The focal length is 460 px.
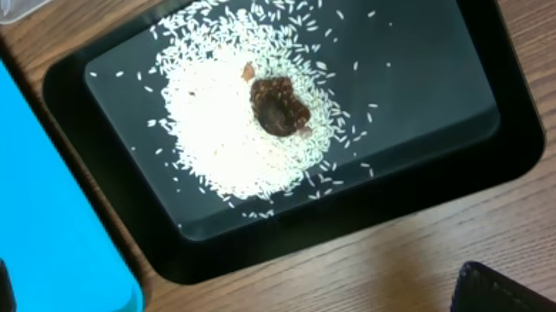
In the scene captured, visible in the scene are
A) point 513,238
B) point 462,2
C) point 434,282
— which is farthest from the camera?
point 434,282

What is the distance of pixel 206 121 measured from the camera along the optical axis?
328 millimetres

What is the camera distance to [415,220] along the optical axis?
352 millimetres

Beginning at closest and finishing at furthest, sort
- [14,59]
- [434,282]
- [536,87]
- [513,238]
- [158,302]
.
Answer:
[536,87], [14,59], [513,238], [434,282], [158,302]

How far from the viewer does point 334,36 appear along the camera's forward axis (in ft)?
0.971

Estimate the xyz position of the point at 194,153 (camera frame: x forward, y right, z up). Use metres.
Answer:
(0.341, -0.062, 0.002)

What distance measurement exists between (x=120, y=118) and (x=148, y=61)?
5.2cm

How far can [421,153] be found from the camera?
32.8cm

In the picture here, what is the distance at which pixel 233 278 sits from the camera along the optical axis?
1.289 feet

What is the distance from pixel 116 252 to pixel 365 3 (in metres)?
0.274

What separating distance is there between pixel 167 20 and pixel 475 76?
0.662 feet

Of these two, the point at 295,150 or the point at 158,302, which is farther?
the point at 158,302

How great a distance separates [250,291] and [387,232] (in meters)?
0.124

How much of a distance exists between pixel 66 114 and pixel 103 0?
3.36 inches

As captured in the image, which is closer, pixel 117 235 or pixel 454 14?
pixel 454 14

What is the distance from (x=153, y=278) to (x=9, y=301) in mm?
323

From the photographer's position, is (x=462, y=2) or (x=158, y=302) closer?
(x=462, y=2)

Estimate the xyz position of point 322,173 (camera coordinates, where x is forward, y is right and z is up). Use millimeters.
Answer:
(340, 31, -12)

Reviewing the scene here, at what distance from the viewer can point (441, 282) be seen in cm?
37.4

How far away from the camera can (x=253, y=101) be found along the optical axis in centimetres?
31.7

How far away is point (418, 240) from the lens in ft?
1.179

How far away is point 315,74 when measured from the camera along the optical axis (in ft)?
1.009

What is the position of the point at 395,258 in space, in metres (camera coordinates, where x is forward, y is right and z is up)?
(0.368, 0.088, -0.077)
